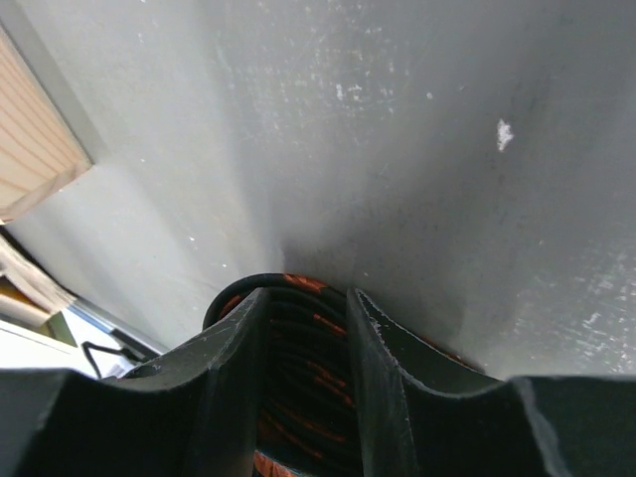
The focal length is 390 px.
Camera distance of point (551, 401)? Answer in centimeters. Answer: 3 cm
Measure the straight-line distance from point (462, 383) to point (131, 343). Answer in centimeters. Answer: 54 cm
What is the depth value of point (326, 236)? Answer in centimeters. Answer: 13 cm
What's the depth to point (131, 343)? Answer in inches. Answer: 20 in
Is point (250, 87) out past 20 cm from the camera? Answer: No
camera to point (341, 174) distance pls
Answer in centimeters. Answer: 11 cm
